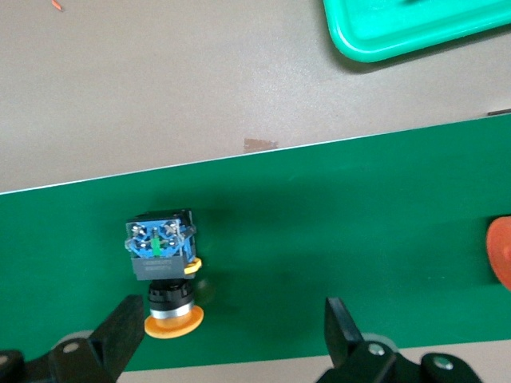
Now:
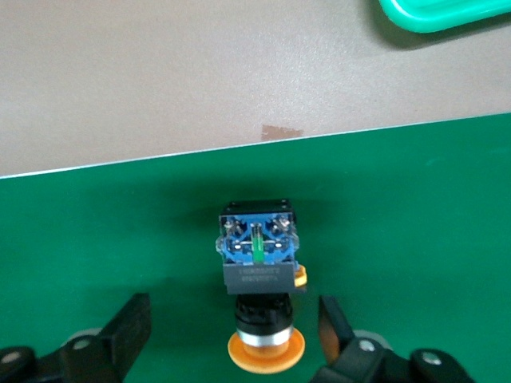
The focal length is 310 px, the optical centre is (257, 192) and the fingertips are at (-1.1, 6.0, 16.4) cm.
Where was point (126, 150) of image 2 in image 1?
[133, 162]
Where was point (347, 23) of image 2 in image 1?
[311, 53]
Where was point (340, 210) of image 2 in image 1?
[306, 210]
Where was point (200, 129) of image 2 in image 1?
[193, 144]
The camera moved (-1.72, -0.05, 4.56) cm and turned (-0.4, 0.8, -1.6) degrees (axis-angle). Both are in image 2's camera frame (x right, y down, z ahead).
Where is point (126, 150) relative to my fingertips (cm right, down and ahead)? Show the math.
Match in image 1: (133, 162)
Lens distortion: small
With the camera's turn undone = (133, 162) rotated by (0.4, -0.8, 1.6) degrees = (129, 156)
Parallax in y = 156 - 150 = 6 px, too small to triangulate
Depth by eye ≈ 23.4 cm
Right of the camera = (x - centre x) * depth / focal length = (126 - 257) * 23.4 / 310 = -9.9 cm
Down from the camera = (y - centre y) * depth / focal length = (150 - 192) * 23.4 / 310 = -3.2 cm
Offset = (right, down, depth) - fingertips = (-9.9, -3.2, 23.4) - (-1.1, 6.0, 16.4) = (-8.8, -9.2, 7.0) cm
If I closed now, would that point be between the fingertips? no
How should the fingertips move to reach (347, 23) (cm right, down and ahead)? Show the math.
Match in image 1: (311, 53)
Lens distortion: small
With the camera's turn undone = (311, 53) rotated by (0.4, -0.8, 1.6) degrees = (311, 52)
Parallax in x = 311 - 347 = -36 px
Pixels from centre = 311 - 257 = 54 px
Depth = (focal length * move right - pixels from centre * move ahead) / parallax = (310 * (-1.72) - 54 * 4.56) / (-36) = (-533.2 - 246.24) / (-36) = -779.44 / (-36) = 21.7 cm
Right of the camera ≈ 6.4 cm
Down from the camera ≈ -12.0 cm
Offset = (right, down, depth) - fingertips = (6.4, -12.0, 21.7) - (-1.1, 6.0, 16.4) = (7.5, -18.0, 5.3) cm
If I closed now, would that point be between the fingertips? no
